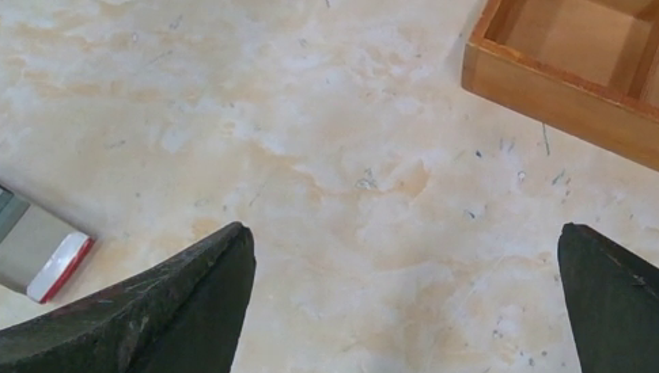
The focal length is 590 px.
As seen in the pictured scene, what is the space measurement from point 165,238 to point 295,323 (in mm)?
83

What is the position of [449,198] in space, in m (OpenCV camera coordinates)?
(0.063, 0.007, 0.305)

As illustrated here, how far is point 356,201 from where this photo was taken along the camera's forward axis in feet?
1.024

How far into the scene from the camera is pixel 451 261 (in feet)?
0.967

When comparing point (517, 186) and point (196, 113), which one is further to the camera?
point (196, 113)

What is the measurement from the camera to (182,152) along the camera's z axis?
33.6 centimetres

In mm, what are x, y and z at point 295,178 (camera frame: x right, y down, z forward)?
(-17, -5, 322)

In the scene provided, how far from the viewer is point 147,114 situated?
34.7 cm

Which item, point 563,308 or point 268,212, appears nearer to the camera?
point 563,308

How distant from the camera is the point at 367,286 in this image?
297 millimetres

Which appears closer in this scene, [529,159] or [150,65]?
[529,159]

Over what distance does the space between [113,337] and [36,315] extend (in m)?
0.262

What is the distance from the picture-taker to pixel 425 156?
31.5 cm

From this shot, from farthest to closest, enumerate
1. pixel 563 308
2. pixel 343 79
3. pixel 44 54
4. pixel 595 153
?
pixel 44 54 → pixel 343 79 → pixel 595 153 → pixel 563 308

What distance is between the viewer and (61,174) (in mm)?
342

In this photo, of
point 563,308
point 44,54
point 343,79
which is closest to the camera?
point 563,308

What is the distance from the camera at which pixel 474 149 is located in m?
0.311

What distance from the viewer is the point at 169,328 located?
10.4 centimetres

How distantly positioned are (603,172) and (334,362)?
0.556 ft

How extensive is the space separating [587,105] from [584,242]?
173 millimetres

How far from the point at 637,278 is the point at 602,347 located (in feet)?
0.070

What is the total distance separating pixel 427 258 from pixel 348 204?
0.050 metres

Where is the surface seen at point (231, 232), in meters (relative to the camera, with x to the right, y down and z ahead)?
(-0.021, 0.010, 0.140)
